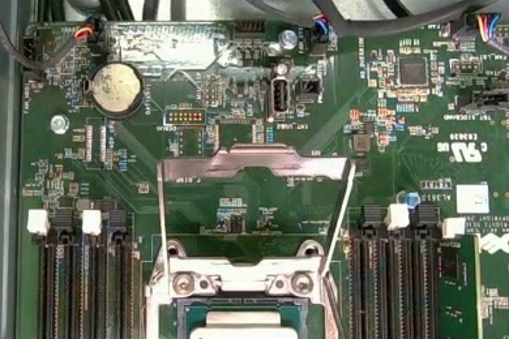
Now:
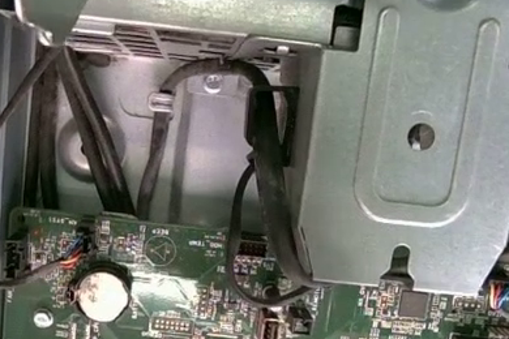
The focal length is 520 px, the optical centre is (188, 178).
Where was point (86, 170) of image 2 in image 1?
[93, 1]
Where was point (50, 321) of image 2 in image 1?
[66, 126]
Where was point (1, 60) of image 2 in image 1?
out of view
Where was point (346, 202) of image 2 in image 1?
out of view
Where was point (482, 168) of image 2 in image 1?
out of view
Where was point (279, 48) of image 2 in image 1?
out of view
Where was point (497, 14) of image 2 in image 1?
out of view
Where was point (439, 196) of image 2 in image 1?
out of view
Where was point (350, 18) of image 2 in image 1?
out of view
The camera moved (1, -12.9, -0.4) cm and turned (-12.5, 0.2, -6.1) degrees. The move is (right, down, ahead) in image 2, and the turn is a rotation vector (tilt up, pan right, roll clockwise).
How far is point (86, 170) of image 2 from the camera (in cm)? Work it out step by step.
Match in image 1: (93, 1)
Lens distortion: small
With the camera's turn undone = (93, 1) rotated by (12.5, -0.2, 6.1) degrees = (109, -149)
Shift in y = -149 - 170 = -319 px
Pixels from centre = -149 - 178 = -327 px
Depth = (focal length · move down - pixels from centre · move ahead) / shift = (520 · (-12.9) - (-327) · (-0.4)) / (-319) = (-6708 - 130.8) / (-319) = -6838.8 / (-319) = 21.4 cm
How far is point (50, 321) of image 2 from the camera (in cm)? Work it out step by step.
Match in image 1: (66, 126)
Lens distortion: small
With the camera's turn undone = (66, 126) rotated by (12.5, -0.2, 6.1) degrees = (71, -7)
Shift in y = -7 - 321 = -328 px
Pixels from centre = -7 - 178 = -185 px
Depth = (focal length · move down - pixels from centre · move ahead) / shift = (520 · (-12.9) - (-185) · (-0.4)) / (-328) = (-6708 - 74) / (-328) = -6782 / (-328) = 20.7 cm
